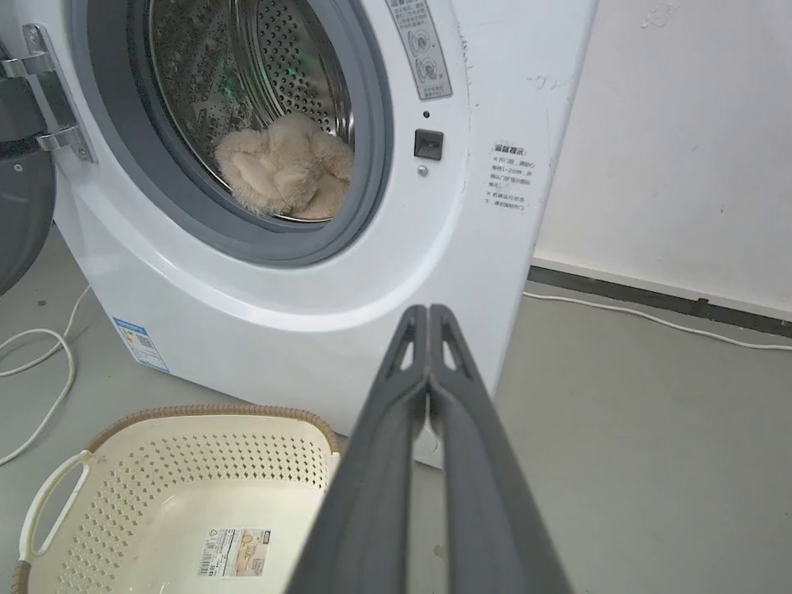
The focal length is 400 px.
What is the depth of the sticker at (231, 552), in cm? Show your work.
Actual size ~ 8.4 cm
Opposite edges: (202, 552), (267, 552)
Size in the image = 267 - 202 = 65 px
Depth = focal length * actual size / size in the image = 400 * 8.4 / 65 = 51.7 cm
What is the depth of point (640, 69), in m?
0.665
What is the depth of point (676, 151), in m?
0.718
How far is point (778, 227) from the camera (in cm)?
73.2
